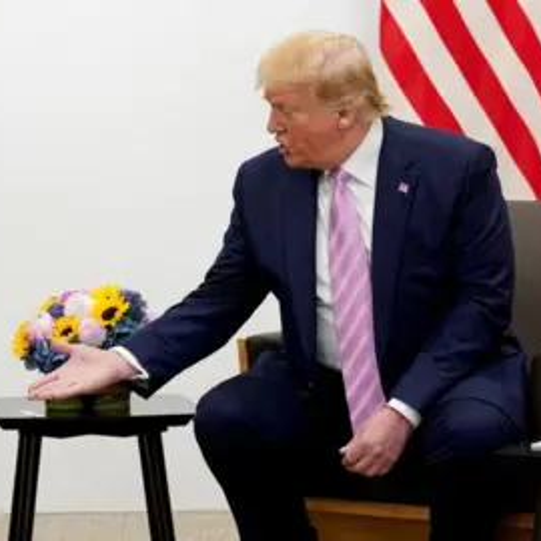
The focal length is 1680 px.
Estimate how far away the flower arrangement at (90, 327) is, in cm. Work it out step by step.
Edges: (12, 352), (144, 299)
Actual span ~ 30.9 cm
Span in the image = sqrt((144 - 12)**2 + (352 - 299)**2) = 142 px
Depth = focal length * actual span / span in the image = 1680 * 30.9 / 142 = 365.6 cm
